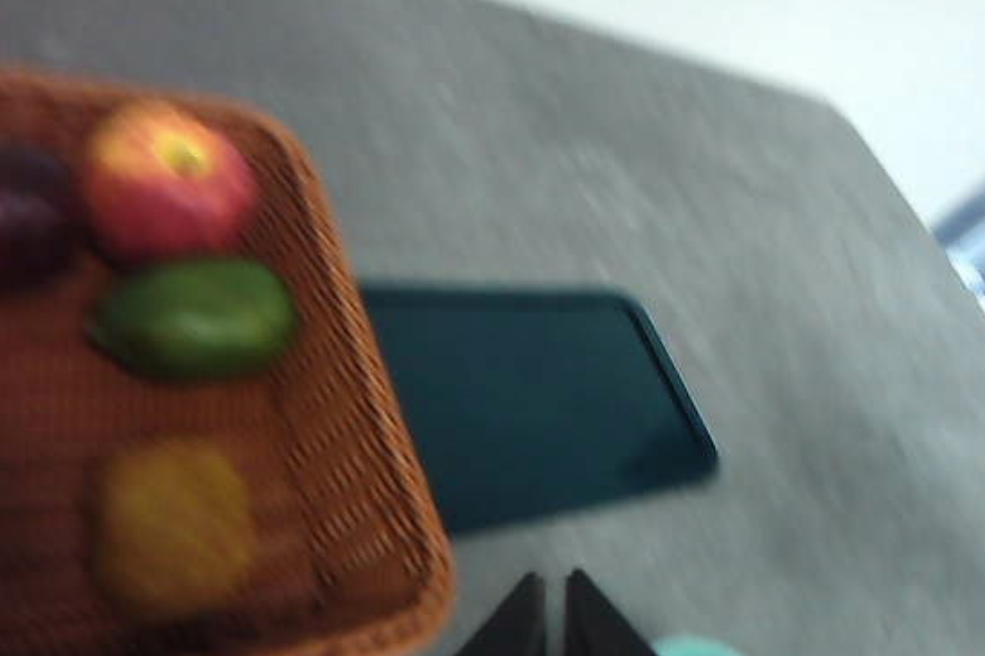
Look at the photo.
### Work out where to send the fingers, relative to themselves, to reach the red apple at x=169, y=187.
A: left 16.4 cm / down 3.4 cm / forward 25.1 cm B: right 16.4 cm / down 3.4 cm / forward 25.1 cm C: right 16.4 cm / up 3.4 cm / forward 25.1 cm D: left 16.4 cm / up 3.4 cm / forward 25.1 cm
D

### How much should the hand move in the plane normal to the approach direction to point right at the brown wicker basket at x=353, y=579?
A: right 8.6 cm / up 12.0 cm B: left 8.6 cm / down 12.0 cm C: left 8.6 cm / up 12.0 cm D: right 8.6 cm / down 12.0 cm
B

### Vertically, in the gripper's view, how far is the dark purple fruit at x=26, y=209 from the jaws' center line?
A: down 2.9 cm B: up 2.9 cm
B

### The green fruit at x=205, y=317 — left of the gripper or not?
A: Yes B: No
A

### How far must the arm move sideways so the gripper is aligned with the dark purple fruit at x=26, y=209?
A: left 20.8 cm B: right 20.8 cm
A

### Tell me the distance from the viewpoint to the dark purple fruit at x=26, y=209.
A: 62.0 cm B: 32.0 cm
B

